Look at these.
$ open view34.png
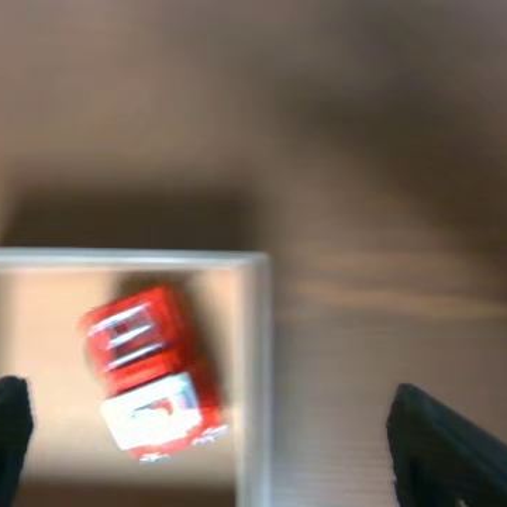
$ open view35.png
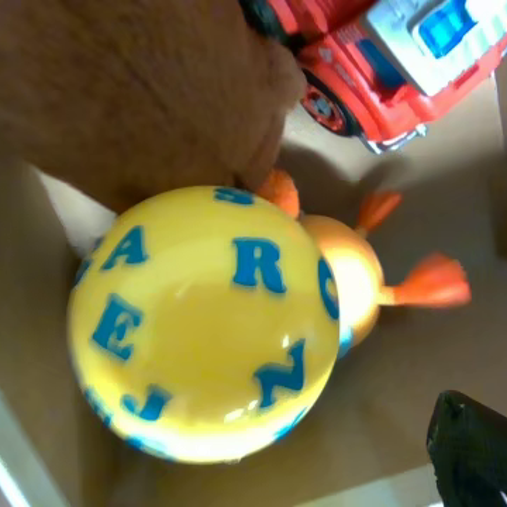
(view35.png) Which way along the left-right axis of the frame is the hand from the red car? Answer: left
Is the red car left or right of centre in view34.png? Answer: left
